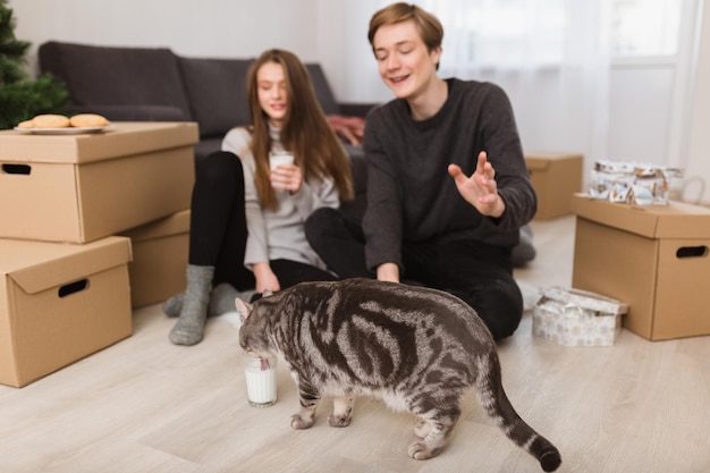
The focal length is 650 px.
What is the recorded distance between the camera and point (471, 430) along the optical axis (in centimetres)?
144

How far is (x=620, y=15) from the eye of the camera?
420 cm

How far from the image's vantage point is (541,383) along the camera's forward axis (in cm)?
169

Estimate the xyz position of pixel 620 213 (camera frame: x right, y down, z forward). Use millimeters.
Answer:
(831, -71, 2039)

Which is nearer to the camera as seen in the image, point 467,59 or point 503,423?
point 503,423

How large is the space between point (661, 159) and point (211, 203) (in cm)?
329

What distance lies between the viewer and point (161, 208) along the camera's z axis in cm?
225

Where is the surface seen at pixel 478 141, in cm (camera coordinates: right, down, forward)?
(37, -28, 195)

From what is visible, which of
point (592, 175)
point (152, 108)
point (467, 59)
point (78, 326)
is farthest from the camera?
point (467, 59)

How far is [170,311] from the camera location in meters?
2.15

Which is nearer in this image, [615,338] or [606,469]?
[606,469]

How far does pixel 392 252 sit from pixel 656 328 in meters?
0.84

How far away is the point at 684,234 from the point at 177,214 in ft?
5.41

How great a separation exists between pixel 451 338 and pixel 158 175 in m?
1.36

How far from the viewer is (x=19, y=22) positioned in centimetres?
286

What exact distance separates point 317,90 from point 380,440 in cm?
330

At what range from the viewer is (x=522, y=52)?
4.32 m

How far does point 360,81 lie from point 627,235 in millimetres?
3097

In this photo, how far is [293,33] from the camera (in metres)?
4.70

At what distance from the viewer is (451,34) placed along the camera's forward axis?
4480 millimetres

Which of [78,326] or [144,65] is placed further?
[144,65]

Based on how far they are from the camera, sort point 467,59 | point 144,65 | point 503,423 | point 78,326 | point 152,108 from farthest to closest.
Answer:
point 467,59
point 144,65
point 152,108
point 78,326
point 503,423

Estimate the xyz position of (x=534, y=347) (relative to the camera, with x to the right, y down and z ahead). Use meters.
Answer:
(0.53, 0.33, 1.93)
